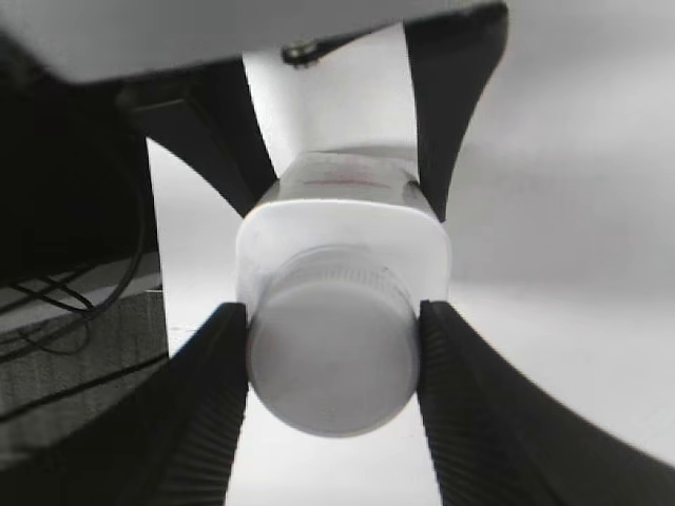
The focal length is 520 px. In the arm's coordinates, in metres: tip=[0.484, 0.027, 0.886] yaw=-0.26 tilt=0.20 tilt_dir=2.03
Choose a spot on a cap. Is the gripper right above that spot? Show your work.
Cap: pixel (332, 359)
Going straight down, the gripper lands at: (335, 342)
Error right in the image: about 0.000 m
Error up in the image: about 0.002 m
Image right, in the arm's axes = (cos(yaw), sin(yaw)) = (cos(-0.26), sin(-0.26)) = (0.966, -0.257)
Image up, in the arm's axes = (-sin(yaw), cos(yaw)) = (0.257, 0.966)
Move = error right * image right + error up * image up = 0.000 * (0.966, -0.257) + 0.002 * (0.257, 0.966) = (0.001, 0.002) m
New position = tip + move = (0.484, 0.027) + (0.001, 0.002) = (0.485, 0.029) m
Length of the move = sqrt(0.001^2 + 0.002^2) = 0.002 m
Lined up (within 0.02 m)? 0.002 < 0.02, so yes
